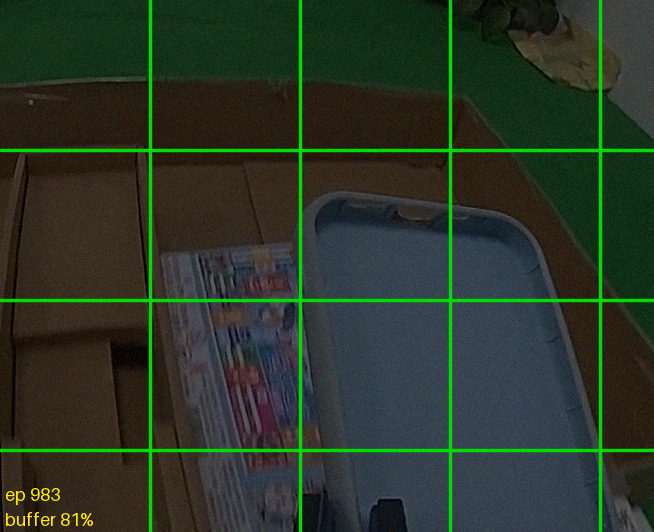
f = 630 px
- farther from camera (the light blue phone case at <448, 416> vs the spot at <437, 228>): the spot at <437, 228>
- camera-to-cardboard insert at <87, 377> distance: 0.277 meters
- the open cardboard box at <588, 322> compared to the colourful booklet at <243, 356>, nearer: the colourful booklet
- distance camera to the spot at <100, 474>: 0.242 meters
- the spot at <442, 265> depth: 0.171 meters
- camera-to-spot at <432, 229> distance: 0.176 meters
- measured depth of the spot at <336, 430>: 0.129 meters
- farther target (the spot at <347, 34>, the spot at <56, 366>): the spot at <347, 34>
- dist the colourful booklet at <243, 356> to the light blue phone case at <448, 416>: 0.169 meters
